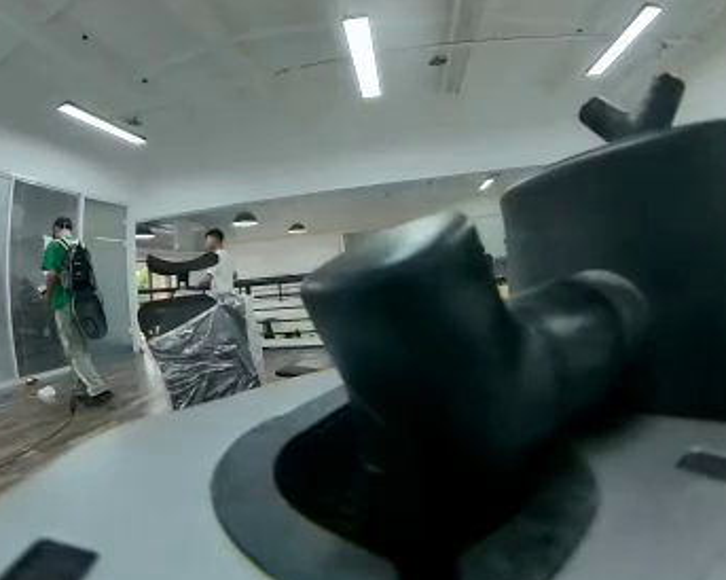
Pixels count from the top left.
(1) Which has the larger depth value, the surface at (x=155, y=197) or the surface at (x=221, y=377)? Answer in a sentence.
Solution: Out of the surface at (x=155, y=197) and the surface at (x=221, y=377), the one further from the camera is the surface at (x=155, y=197).
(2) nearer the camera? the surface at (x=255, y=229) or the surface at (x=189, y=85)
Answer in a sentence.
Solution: Of the surface at (x=255, y=229) and the surface at (x=189, y=85), the lower depth value goes to the surface at (x=189, y=85).
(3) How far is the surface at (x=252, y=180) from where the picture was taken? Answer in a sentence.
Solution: The camera is separated from the surface at (x=252, y=180) by 4.20 meters.
